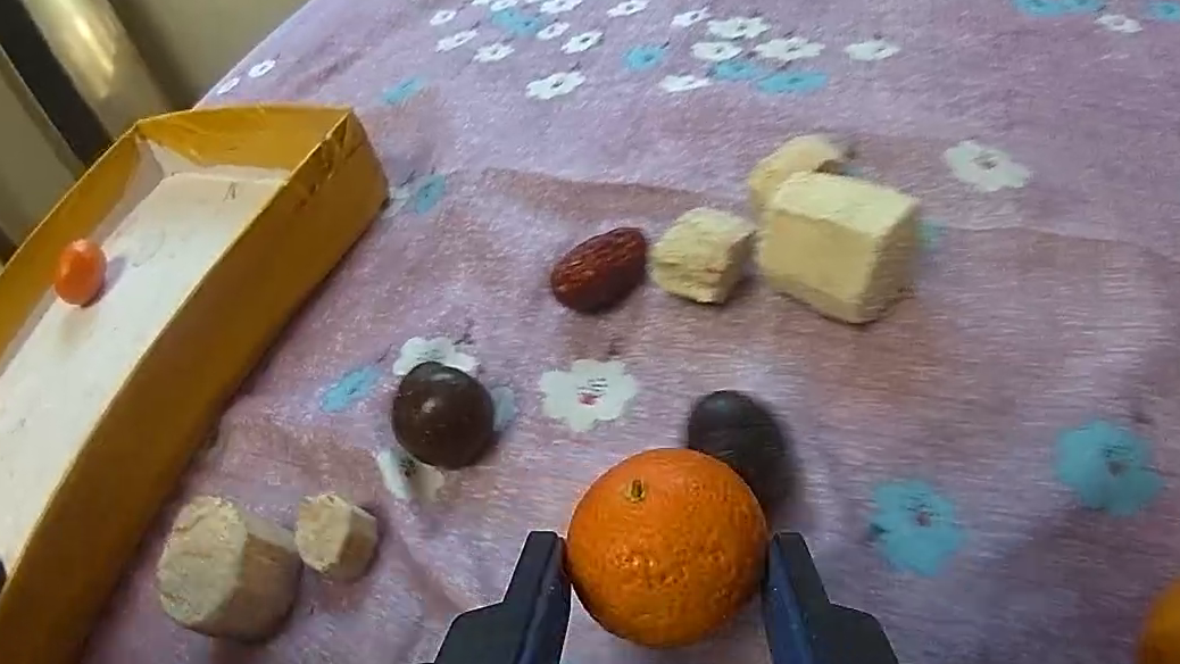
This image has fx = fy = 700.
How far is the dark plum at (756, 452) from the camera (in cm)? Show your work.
Real size ≈ 2.9 cm
Edge pixels: (697, 398), (795, 488)
Size in the image = √((795 − 697)² + (488 − 398)²) = 133 px
Depth = focal length × real size ÷ size in the image = 700 × 2.9 ÷ 133 = 15.3 cm
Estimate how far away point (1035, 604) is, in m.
0.121
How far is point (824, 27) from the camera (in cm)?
26.9
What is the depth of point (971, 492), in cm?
13.9
